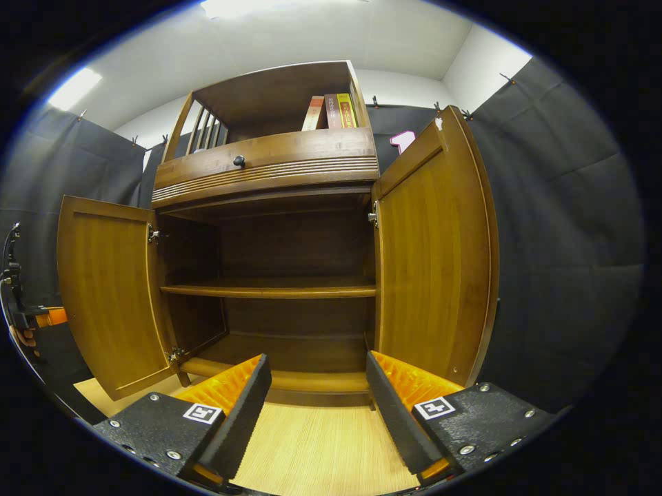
* **the spot at pixel (468, 160)/the spot at pixel (349, 286) farther from lens:** The spot at pixel (349, 286)
* **the spot at pixel (156, 142) ↔ the spot at pixel (468, 160) distance:** 172.5 cm
* **nearer to lens (the spot at pixel (273, 189) / the spot at pixel (245, 306)):** The spot at pixel (273, 189)
* **nearer the camera, the spot at pixel (156, 142) or the spot at pixel (416, 312):** The spot at pixel (416, 312)
